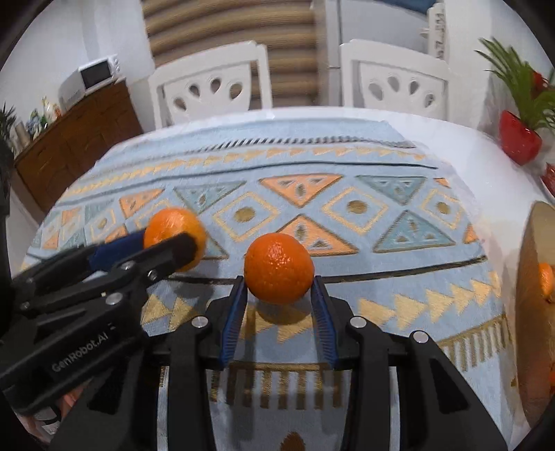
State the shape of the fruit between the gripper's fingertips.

The fruit is round.

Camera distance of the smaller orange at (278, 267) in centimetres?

Approximately 10.7 cm.

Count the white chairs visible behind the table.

There are two white chairs behind the table.

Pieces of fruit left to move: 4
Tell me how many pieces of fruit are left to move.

There are 4 pieces of fruit left to move.

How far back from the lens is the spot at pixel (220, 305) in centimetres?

Approximately 9.2 cm.

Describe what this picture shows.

A black gripper is at an orange fruit above a table with a patterned blue and orange cloth, with another orange fruit nearby and white chairs in the background.

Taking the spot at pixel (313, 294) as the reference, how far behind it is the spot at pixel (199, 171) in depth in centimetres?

It's 12.7 cm deeper.

